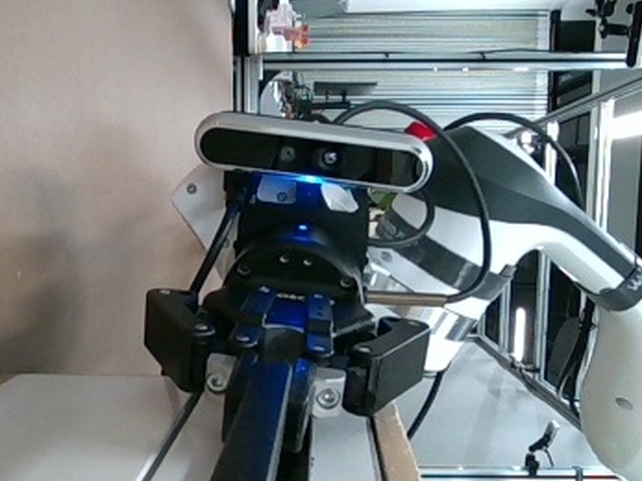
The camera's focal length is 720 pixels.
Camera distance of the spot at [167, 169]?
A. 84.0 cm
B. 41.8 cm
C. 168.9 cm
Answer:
A
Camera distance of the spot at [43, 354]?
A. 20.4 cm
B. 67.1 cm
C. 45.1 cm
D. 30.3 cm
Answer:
C
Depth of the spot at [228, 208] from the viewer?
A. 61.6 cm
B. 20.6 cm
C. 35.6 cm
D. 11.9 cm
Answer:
C
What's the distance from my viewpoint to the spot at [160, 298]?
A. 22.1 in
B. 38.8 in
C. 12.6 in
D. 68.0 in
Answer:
C
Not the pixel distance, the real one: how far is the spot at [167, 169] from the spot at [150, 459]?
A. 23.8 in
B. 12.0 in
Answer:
A
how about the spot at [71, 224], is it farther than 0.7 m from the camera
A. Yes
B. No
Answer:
B
